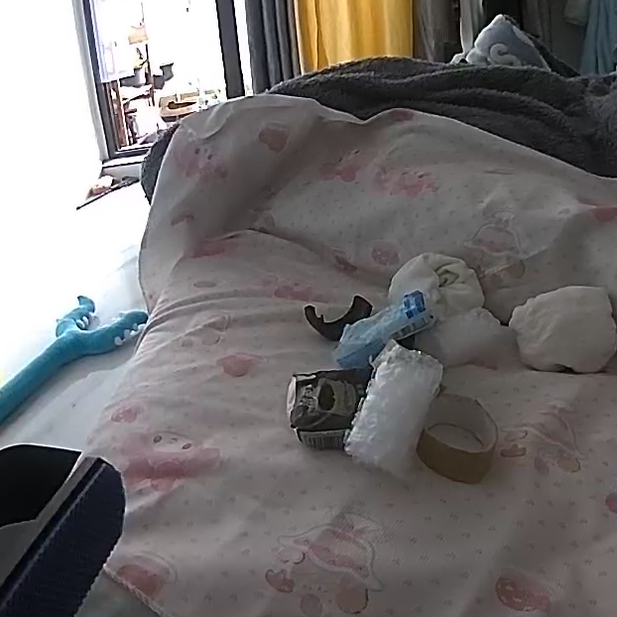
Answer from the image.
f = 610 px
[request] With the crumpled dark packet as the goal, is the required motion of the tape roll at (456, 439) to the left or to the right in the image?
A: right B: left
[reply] B
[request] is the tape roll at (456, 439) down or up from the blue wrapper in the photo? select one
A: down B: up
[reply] A
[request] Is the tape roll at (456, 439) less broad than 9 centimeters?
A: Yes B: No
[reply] A
